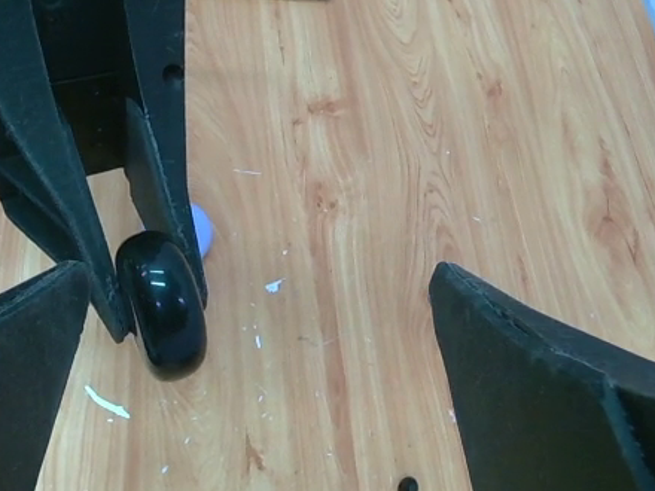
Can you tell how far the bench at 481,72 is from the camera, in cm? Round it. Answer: 57
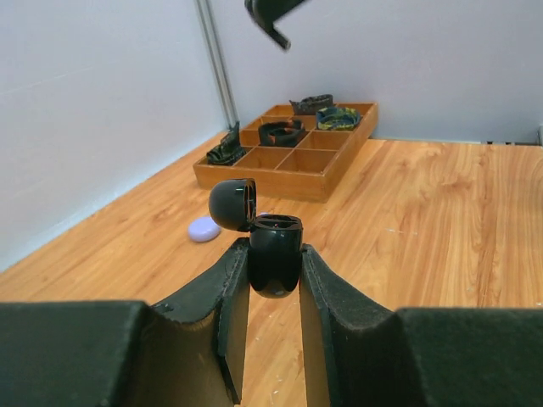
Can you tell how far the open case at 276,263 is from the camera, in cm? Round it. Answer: 12
